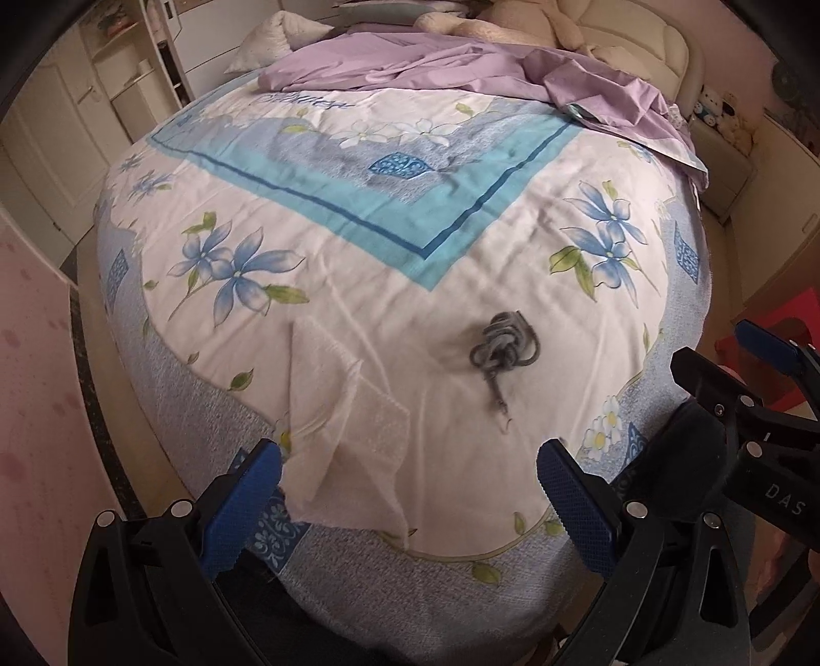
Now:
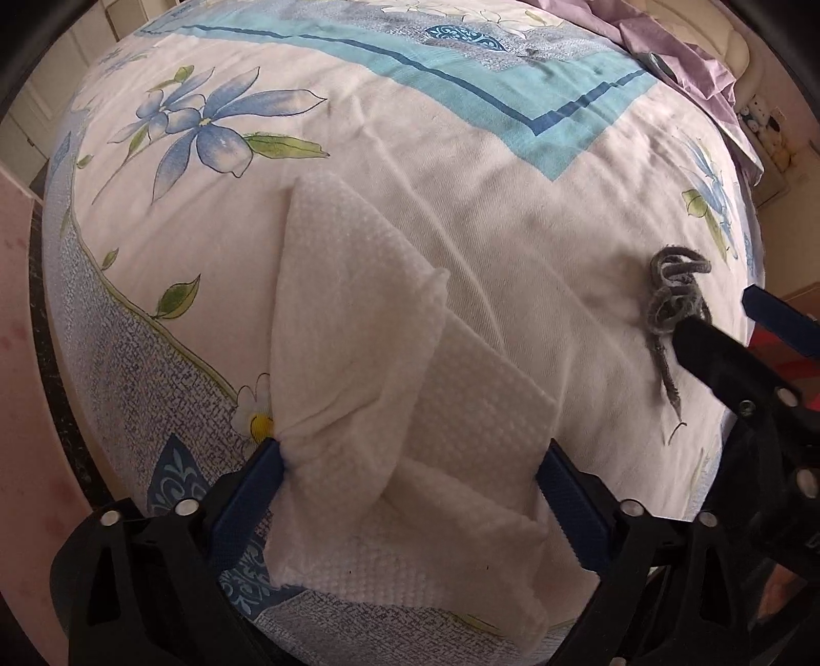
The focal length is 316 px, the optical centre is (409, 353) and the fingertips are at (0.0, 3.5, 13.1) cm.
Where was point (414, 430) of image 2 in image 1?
[347, 430]
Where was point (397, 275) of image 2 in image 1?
[339, 365]
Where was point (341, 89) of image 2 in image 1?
[312, 249]
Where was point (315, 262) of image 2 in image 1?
[305, 361]
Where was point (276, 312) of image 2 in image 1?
[291, 385]
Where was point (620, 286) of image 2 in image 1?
[466, 347]
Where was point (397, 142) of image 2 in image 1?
[343, 286]
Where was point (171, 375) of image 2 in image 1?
[241, 418]
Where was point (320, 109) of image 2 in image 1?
[302, 265]
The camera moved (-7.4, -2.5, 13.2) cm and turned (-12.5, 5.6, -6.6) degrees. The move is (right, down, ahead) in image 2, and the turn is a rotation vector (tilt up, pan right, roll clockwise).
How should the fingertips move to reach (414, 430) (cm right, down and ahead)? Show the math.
Same point in image 1: (347, 430)
Lens distortion: small
Corrected for the turn = (347, 430) rotated by (12.5, -5.6, 6.6) degrees = (312, 351)
Disparity in x = 312 - 414 = -102 px
Pixels from centre = 312 - 409 = -97 px
Depth = (focal length * move right - pixels from centre * move ahead) / disparity = (316 * (-7.4) - (-97) * 13.2) / (-102) = (-2338.4 - (-1280.4)) / (-102) = -1058 / (-102) = 10.4 cm
Right of the camera = (x - centre x) * depth / focal length = (414 - 409) * 10.4 / 316 = 0.2 cm
Down from the camera = (y - centre y) * depth / focal length = (430 - 353) * 10.4 / 316 = 2.5 cm
From the fingertips = (right, down, depth) - fingertips = (0.2, 2.5, 10.4) - (0.0, 3.5, 13.1) = (0.2, -1.0, -2.7) cm
Between the fingers? maybe
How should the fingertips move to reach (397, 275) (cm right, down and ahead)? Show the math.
Same point in image 1: (339, 365)
Lens distortion: small
Corrected for the turn = (339, 365) rotated by (12.5, -5.6, 6.6) degrees = (307, 284)
Disparity in x = 307 - 397 = -90 px
Pixels from centre = 307 - 409 = -102 px
Depth = (focal length * move right - pixels from centre * move ahead) / disparity = (316 * (-7.4) - (-102) * 13.2) / (-90) = (-2338.4 - (-1346.4)) / (-90) = -992 / (-90) = 11.0 cm
Right of the camera = (x - centre x) * depth / focal length = (397 - 409) * 11.0 / 316 = -0.4 cm
Down from the camera = (y - centre y) * depth / focal length = (275 - 353) * 11.0 / 316 = -2.7 cm
From the fingertips = (right, down, depth) - fingertips = (-0.4, -2.7, 11.0) - (0.0, 3.5, 13.1) = (-0.4, -6.2, -2.1) cm
Between the fingers? no
